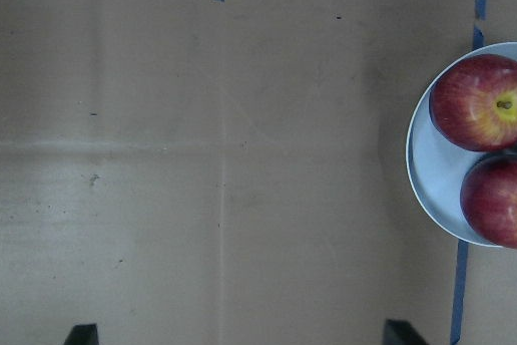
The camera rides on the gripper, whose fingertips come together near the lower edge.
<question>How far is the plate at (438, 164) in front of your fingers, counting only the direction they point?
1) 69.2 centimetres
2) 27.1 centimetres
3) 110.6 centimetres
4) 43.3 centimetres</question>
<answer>2)</answer>
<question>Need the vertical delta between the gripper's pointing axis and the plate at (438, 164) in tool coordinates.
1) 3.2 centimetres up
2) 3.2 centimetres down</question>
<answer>1)</answer>
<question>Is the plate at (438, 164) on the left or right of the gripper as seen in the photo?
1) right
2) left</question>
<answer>1)</answer>
